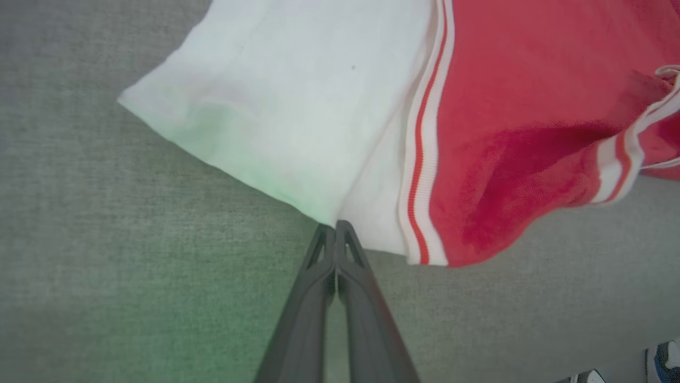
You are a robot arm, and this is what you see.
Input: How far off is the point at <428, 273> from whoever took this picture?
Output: about 119 millimetres
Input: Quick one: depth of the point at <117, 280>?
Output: about 89 millimetres
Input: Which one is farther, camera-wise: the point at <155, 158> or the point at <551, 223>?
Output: the point at <551, 223>
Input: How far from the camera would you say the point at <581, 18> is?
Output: about 144 millimetres
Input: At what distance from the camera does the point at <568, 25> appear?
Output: about 140 millimetres
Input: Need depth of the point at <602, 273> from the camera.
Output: about 151 millimetres
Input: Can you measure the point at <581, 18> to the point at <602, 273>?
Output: about 154 millimetres
